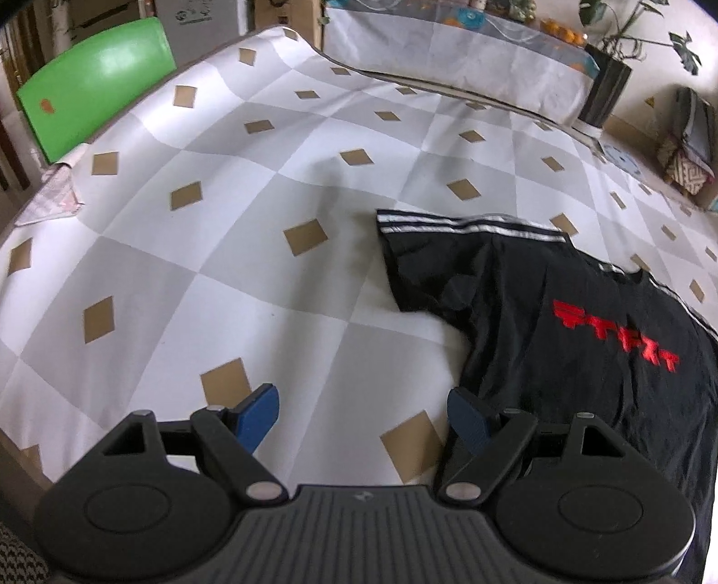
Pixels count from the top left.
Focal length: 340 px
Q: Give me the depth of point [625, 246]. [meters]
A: 0.452 m
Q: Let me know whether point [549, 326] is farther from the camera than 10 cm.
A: Yep
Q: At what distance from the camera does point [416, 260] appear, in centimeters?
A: 33.5 cm
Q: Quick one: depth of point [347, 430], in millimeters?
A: 247 mm
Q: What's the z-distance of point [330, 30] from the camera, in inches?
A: 46.5 in
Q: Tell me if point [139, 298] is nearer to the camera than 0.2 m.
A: Nope
